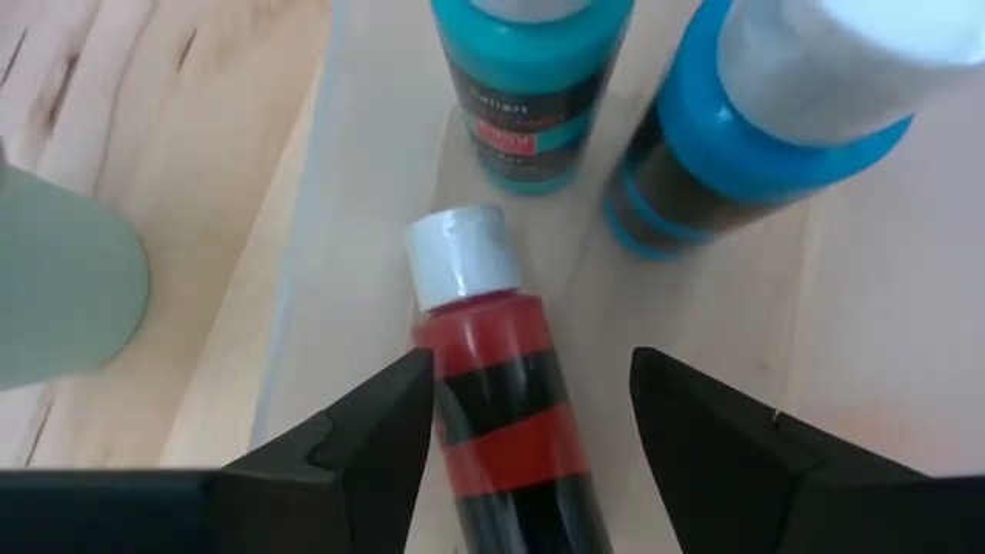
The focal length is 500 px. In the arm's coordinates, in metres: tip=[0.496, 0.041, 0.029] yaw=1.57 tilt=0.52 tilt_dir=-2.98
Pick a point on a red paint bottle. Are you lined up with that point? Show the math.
Red paint bottle: at (490, 403)
Where the gripper would land: (542, 368)
Offset right in the image ≈ -0.012 m
Offset up in the image ≈ -0.008 m
Image right, in the arm's axes = (cos(yaw), sin(yaw)) = (cos(1.57), sin(1.57)) = (0.001, 1.000)
Image up, in the arm's axes = (-sin(yaw), cos(yaw)) = (-1.000, 0.001)
Move = offset right · image right + offset up · image up = -0.012 · (0.001, 1.000) + (-0.008) · (-1.000, 0.001) = (0.008, -0.012) m
Target = tip + move = (0.496, 0.041) + (0.008, -0.012) = (0.504, 0.029) m
Distance to move = √(0.008² + (-0.012)²) = 0.014 m
Lined up (within 0.02 m)? 0.014 < 0.02, so yes
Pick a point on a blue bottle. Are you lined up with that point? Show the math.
Blue bottle: at (770, 123)
Where the gripper would land: (542, 368)
Offset right in the image ≈ 0.030 m
Offset up in the image ≈ 0.031 m
Image right, in the arm's axes = (cos(yaw), sin(yaw)) = (cos(1.57), sin(1.57)) = (0.001, 1.000)
Image up, in the arm's axes = (-sin(yaw), cos(yaw)) = (-1.000, 0.001)
Move = offset right · image right + offset up · image up = 0.030 · (0.001, 1.000) + 0.031 · (-1.000, 0.001) = (-0.031, 0.030) m
Target = tip + move = (0.496, 0.041) + (-0.031, 0.030) = (0.465, 0.071) m
Distance to move = √((-0.031)² + 0.030²) = 0.043 m
Lined up (within 0.02 m)? 0.043 ≥ 0.02, so no
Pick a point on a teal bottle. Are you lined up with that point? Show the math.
Teal bottle: at (524, 77)
Where the gripper would land: (542, 368)
Offset right in the image ≈ -0.002 m
Offset up in the image ≈ 0.045 m
Image right, in the arm's axes = (cos(yaw), sin(yaw)) = (cos(1.57), sin(1.57)) = (0.001, 1.000)
Image up, in the arm's axes = (-sin(yaw), cos(yaw)) = (-1.000, 0.001)
Move = offset right · image right + offset up · image up = -0.002 · (0.001, 1.000) + 0.045 · (-1.000, 0.001) = (-0.045, -0.002) m
Target = tip + move = (0.496, 0.041) + (-0.045, -0.002) = (0.451, 0.039) m
Distance to move = √((-0.045)² + (-0.002)²) = 0.045 m
Lined up (within 0.02 m)? 0.045 ≥ 0.02, so no
